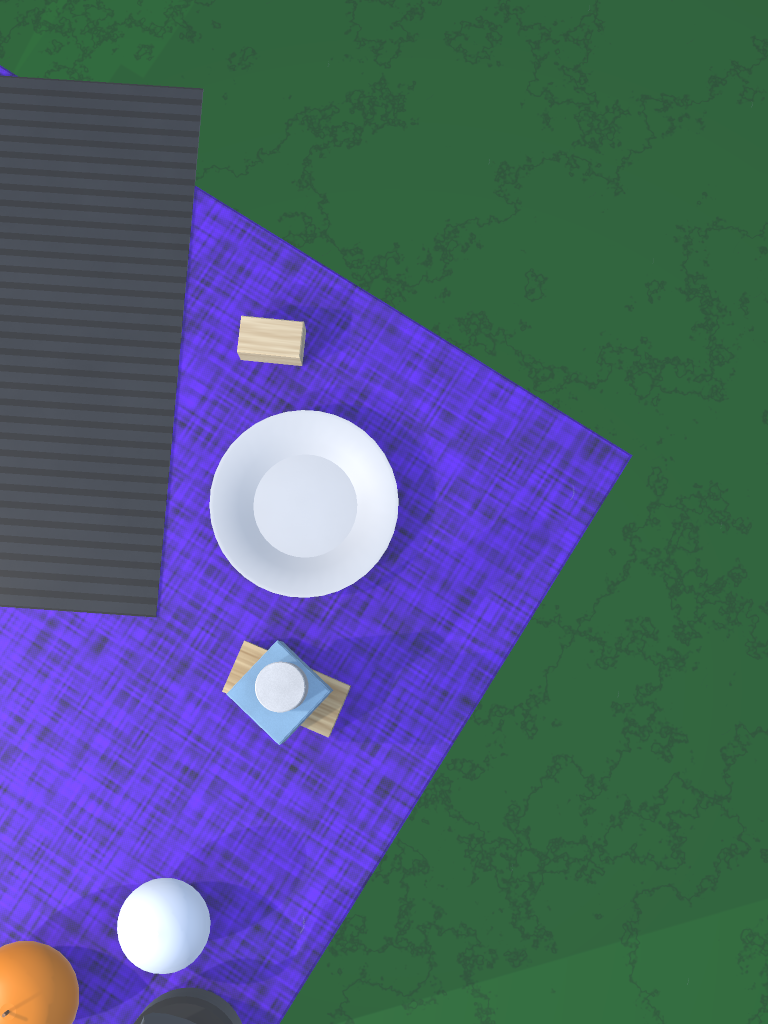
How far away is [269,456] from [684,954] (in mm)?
1128

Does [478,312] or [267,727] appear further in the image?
[478,312]

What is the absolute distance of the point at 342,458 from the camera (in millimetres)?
1038

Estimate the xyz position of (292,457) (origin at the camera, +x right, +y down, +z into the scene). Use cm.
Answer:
(-7.1, -4.2, 104.2)

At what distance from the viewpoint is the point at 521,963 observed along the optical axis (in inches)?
71.57

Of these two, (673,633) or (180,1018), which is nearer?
(180,1018)

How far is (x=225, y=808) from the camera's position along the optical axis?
1.013m

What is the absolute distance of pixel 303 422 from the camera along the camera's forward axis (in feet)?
3.385

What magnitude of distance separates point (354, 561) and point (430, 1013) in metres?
1.021

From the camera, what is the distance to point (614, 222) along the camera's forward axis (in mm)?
1943

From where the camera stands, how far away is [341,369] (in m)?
1.054

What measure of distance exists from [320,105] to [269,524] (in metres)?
1.112

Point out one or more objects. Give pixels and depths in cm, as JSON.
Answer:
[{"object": "plate", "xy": [304, 503], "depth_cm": 103.7}, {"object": "ball", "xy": [163, 925], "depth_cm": 93.9}]

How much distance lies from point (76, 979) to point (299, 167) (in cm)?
130.2

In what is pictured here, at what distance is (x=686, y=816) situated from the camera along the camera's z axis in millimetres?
1840

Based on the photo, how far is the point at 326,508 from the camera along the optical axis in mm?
1037

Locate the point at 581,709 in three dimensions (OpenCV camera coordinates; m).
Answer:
(0.274, 0.274, 1.859)

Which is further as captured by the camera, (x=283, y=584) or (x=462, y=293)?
(x=462, y=293)
